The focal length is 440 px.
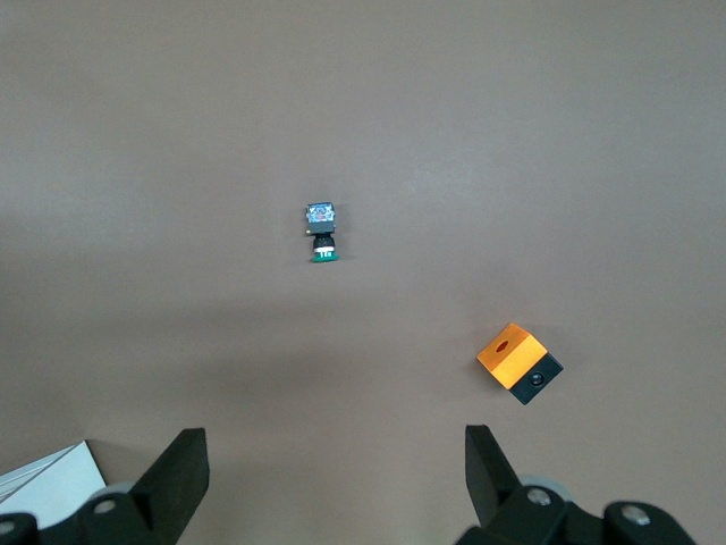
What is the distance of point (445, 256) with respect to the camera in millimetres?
623

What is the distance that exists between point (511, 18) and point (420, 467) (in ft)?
2.128

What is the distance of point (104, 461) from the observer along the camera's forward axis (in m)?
0.655

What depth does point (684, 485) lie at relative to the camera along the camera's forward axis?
2.152 ft

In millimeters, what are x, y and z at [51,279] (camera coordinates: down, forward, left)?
(8, 628, 454)

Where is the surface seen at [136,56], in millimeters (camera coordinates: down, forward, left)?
(-299, 596, 314)

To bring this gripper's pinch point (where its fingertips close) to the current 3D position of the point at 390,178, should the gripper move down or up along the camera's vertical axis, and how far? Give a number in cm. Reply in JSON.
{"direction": "up", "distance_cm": 19.3}

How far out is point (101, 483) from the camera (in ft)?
2.137

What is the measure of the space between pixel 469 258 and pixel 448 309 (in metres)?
0.078

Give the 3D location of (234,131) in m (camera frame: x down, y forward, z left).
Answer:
(-0.198, 0.606, 0.182)

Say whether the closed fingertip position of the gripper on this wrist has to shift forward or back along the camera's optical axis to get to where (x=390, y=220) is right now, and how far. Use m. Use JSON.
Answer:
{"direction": "forward", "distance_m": 0.454}

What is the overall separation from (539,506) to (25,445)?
2.646 feet

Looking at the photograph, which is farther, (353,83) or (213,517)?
(213,517)

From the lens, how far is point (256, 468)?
25.83 inches

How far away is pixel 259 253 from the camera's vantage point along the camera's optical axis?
0.623 m

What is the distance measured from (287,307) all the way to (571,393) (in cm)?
43.4

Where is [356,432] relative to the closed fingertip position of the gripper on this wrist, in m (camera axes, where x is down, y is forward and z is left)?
(0.174, 0.486, 0.003)

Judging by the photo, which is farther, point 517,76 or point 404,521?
point 404,521

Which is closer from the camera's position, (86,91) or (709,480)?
(86,91)

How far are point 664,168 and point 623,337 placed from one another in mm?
245

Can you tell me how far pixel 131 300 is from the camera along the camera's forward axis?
0.630 m

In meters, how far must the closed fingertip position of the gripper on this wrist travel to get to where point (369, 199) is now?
0.481

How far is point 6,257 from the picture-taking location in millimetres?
624

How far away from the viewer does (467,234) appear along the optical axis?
2.032 ft

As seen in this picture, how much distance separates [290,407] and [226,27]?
0.539 meters
